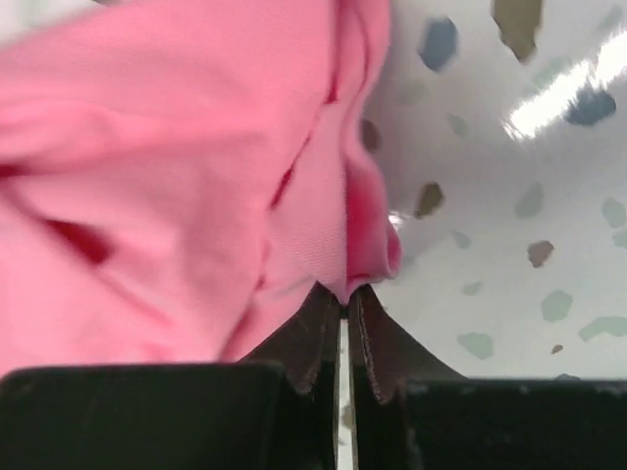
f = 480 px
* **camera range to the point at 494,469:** 1.1 inches
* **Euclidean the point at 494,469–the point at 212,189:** 6.3 inches
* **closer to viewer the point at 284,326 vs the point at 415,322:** the point at 284,326
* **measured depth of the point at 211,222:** 7.1 inches
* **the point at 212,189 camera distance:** 7.0 inches
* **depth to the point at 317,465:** 2.5 inches
